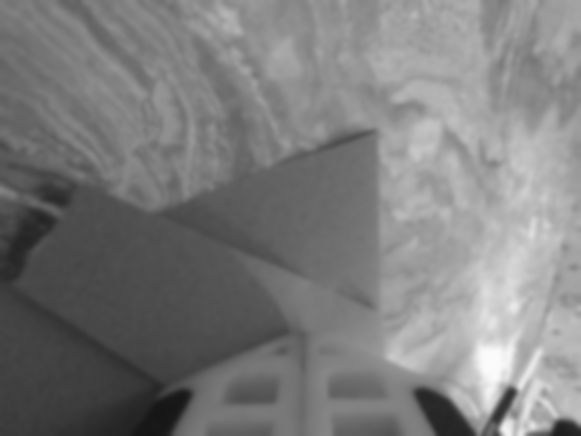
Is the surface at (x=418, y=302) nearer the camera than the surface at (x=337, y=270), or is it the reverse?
the surface at (x=337, y=270)
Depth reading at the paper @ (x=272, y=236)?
approximately 7.7 cm
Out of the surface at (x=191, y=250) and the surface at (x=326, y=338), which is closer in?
the surface at (x=191, y=250)
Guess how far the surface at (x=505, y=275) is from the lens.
approximately 26.2 cm
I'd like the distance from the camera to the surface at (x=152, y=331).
approximately 6.1 cm
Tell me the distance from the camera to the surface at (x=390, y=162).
approximately 10.8 cm
